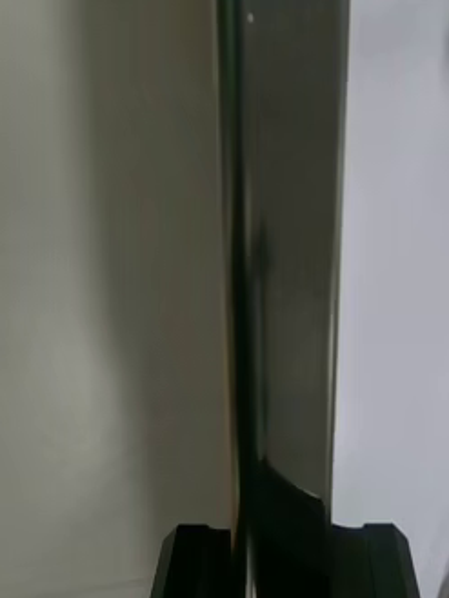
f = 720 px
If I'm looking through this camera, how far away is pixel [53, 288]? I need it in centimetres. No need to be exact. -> 11
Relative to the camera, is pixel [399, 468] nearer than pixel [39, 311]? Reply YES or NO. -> NO
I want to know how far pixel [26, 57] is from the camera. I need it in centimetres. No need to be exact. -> 9
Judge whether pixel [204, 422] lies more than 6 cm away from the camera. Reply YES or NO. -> YES
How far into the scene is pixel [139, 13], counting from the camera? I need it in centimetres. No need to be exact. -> 9
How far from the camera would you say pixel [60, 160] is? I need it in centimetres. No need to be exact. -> 10
